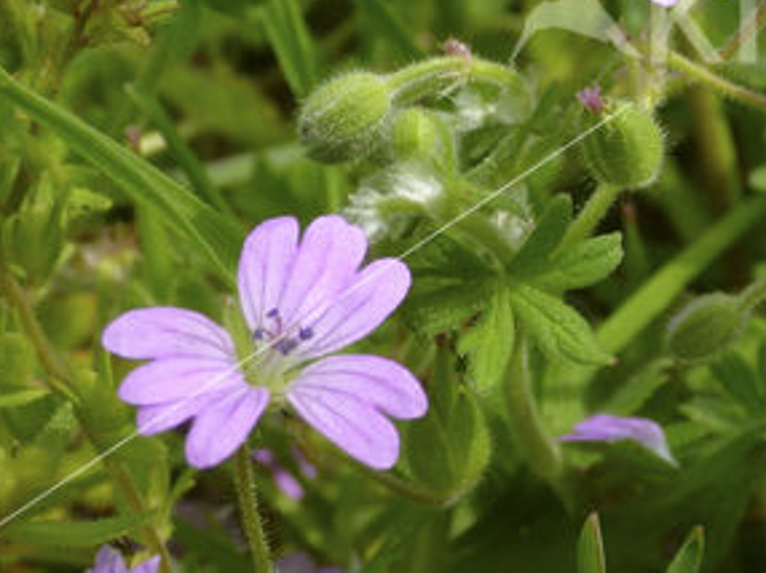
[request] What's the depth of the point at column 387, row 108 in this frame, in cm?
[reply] about 15.7 centimetres
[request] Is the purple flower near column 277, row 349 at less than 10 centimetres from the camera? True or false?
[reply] false
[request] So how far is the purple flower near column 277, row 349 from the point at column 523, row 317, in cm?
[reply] about 1.5 centimetres
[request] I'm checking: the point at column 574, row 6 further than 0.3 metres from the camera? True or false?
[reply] false
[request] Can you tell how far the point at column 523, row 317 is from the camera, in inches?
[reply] about 6.1 inches
